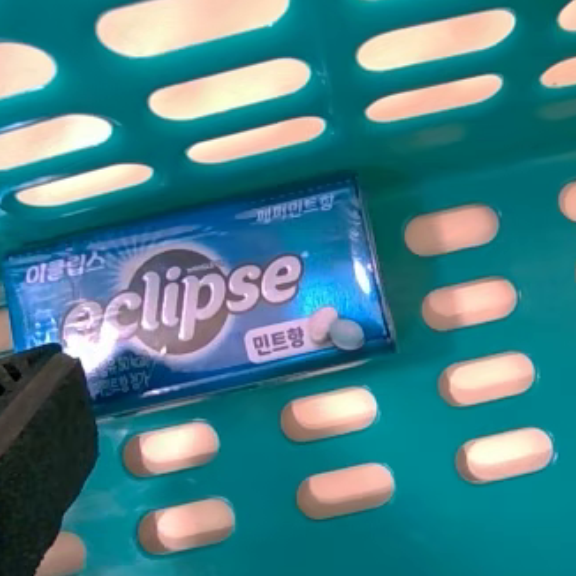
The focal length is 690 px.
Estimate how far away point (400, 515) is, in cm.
15.7
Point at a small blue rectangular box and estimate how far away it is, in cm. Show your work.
Position in the image: (251, 288)
Edges: (14, 339), (375, 264)
Size in pixels = √((375 - 14)² + (339 - 264)²) = 369 px
Actual size ≈ 7.6 cm
Distance from the camera = focal length × actual size / size in pixels = 690 × 7.6 / 369 = 14.2 cm
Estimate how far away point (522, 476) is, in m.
0.158
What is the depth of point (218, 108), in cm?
11.5
